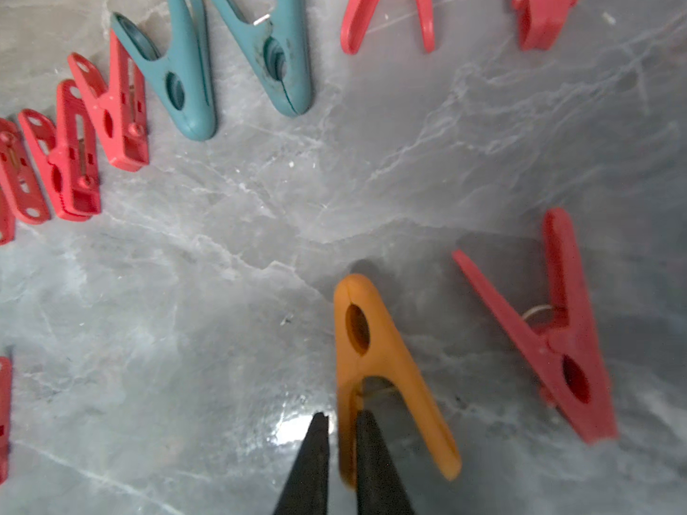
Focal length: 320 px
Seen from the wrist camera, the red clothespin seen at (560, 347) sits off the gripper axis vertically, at 0.03 m up.
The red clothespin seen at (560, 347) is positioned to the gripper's right.
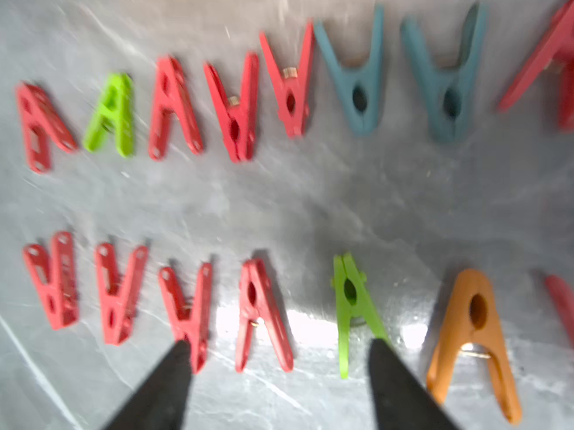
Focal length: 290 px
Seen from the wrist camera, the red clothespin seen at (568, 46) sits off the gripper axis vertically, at 0.08 m up.
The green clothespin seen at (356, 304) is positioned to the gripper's right.
